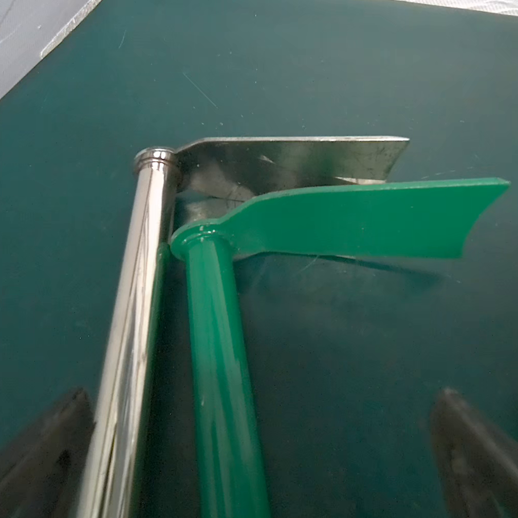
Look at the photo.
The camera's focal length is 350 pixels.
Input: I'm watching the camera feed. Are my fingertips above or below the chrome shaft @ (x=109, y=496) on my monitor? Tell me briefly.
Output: In the image, the fingertips are above the chrome shaft @ (x=109, y=496).
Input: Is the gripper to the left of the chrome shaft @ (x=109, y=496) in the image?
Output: No.
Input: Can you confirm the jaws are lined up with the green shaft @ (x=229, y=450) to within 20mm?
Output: No.
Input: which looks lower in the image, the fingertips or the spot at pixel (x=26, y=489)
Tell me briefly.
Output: The spot at pixel (x=26, y=489) is lower in the image.
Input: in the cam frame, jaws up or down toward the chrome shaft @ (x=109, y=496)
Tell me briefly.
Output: It has to go down to point at the chrome shaft @ (x=109, y=496).
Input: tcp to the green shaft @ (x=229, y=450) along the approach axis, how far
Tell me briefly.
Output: About 9mm.
